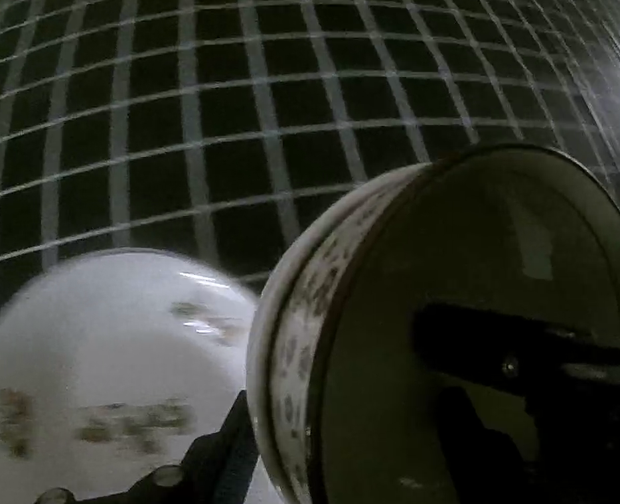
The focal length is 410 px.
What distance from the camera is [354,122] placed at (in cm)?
25.8

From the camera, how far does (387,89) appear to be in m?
0.27

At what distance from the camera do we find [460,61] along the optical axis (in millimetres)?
292

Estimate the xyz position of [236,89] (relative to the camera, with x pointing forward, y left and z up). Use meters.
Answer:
(0.253, 0.050, 0.108)

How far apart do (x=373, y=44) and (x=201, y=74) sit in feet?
0.42

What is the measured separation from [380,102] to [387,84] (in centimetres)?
1.9

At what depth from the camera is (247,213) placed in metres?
0.23

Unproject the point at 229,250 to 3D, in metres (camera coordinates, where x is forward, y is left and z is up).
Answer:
(0.222, 0.045, 0.001)

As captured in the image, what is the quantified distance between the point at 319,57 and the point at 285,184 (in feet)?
0.35

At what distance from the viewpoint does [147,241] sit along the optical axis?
0.715ft

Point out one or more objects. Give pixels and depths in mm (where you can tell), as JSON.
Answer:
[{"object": "blurred white bowl", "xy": [110, 414]}, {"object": "white grid", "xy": [223, 109], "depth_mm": 247}]

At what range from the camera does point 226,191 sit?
232 millimetres

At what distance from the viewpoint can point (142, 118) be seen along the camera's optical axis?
0.24m

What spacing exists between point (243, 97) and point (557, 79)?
0.948 ft

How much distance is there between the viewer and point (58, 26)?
0.828 feet
